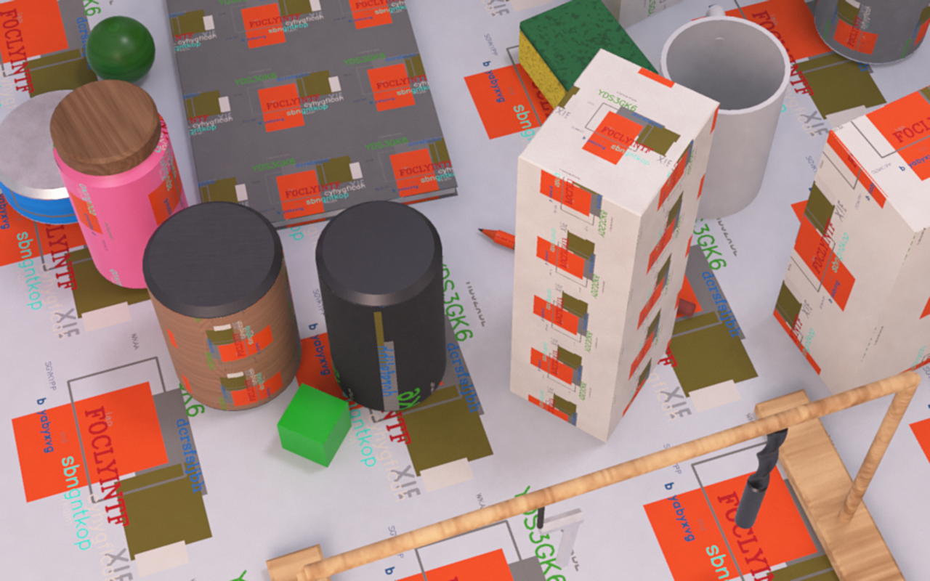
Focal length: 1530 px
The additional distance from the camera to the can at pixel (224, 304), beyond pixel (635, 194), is 10.3cm.
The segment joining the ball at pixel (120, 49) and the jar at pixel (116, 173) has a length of 17.6cm.
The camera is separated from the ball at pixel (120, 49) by 97.6cm.
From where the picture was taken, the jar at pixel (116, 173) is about 82.8cm away.
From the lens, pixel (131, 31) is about 98.0cm away.
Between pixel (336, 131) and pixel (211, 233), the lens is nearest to pixel (211, 233).
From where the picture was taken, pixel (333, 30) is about 102.2cm away.
